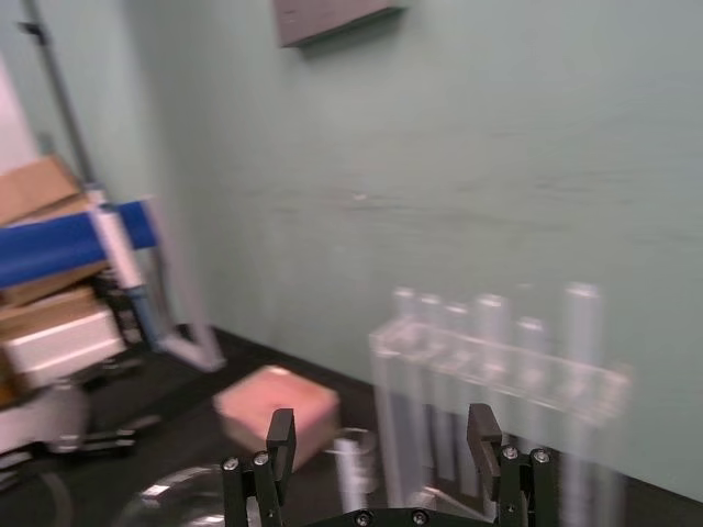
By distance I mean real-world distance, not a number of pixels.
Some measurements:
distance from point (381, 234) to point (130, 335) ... 124.3 centimetres
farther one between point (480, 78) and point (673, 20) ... point (480, 78)
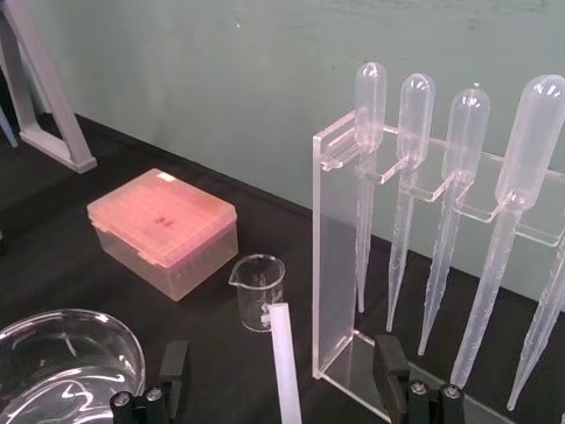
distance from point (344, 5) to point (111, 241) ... 45.4 centimetres
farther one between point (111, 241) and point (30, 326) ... point (111, 241)
